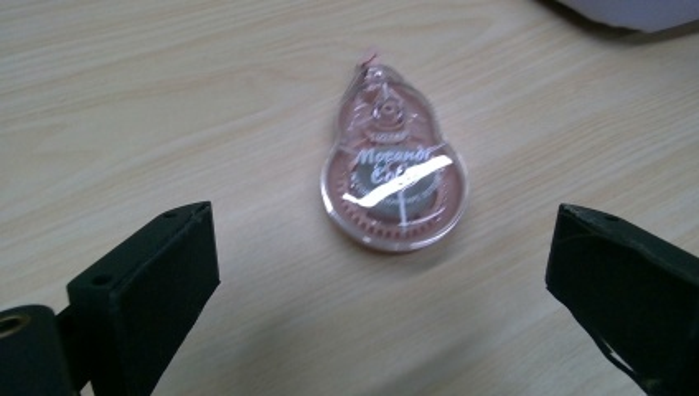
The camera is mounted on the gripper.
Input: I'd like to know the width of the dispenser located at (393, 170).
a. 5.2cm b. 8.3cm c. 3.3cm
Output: a.
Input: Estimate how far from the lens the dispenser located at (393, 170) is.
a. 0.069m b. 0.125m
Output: b.
